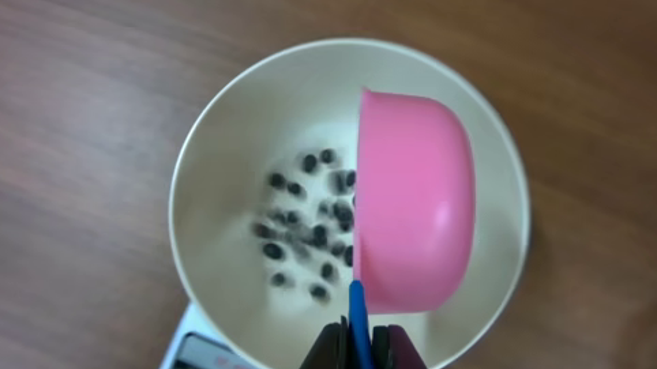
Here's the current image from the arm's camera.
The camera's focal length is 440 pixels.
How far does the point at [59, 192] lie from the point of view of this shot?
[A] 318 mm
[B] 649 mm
A

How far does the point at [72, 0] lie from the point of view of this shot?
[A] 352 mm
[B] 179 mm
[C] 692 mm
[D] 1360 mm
A

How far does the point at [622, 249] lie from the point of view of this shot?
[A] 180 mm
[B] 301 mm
B

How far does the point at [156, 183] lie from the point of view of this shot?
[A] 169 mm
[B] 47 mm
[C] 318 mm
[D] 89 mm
C

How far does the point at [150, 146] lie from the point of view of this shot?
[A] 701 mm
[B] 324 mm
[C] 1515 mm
B

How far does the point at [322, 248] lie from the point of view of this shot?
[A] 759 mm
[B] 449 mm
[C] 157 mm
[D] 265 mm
D

